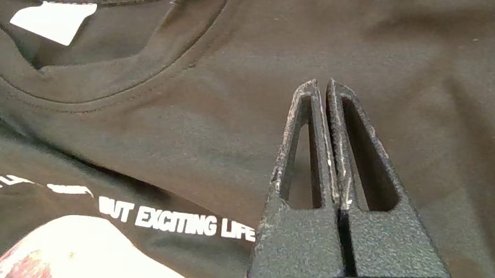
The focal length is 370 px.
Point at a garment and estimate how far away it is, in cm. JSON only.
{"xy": [485, 33], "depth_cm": 13.4}
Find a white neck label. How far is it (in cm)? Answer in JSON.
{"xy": [51, 20], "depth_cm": 17.4}
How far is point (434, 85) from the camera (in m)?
0.137
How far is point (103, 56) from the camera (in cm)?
16.8
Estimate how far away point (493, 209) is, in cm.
13.8
